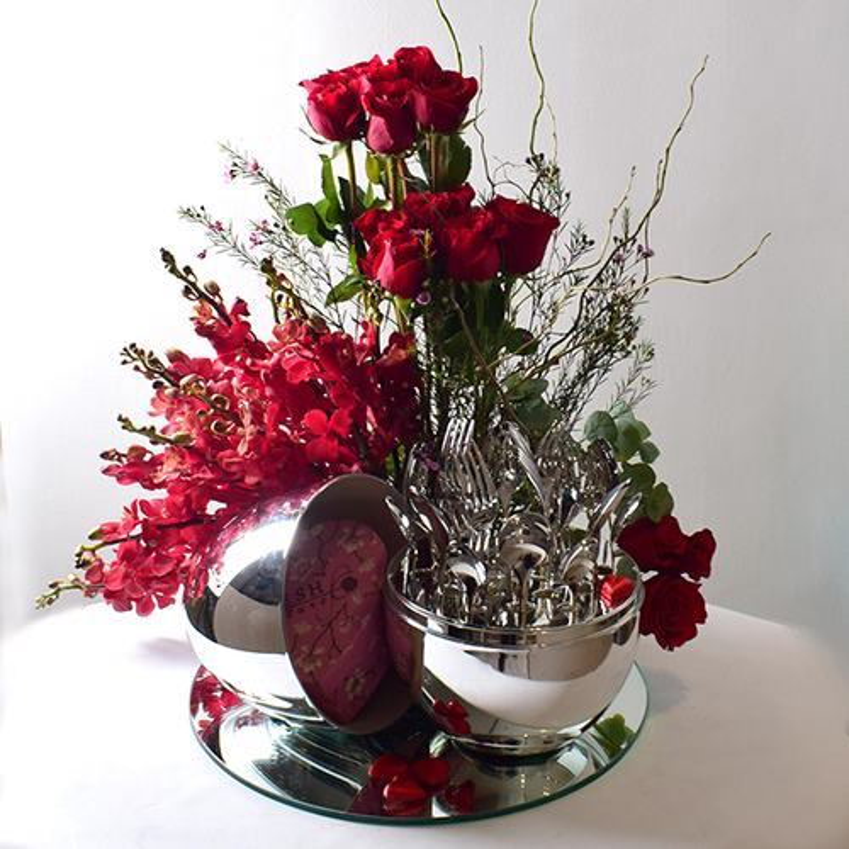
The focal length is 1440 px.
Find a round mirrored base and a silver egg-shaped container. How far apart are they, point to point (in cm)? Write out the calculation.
Round mirrored base: pixel (411, 737), depth ≈ 126.8 cm
Silver egg-shaped container: pixel (264, 607), depth ≈ 120.7 cm
Gap across the image ≈ 17.4 cm
Depth gap = 126.8 - 120.7 = 6.1 cm
Straight-line distance = √(gap across the image² + depth gap²) = √(17.4² + 6.1²) = 18.4 cm
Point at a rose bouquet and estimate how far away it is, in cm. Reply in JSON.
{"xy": [396, 348], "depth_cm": 129.0}
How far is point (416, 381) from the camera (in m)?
1.324
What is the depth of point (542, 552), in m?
1.192
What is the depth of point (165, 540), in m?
1.312
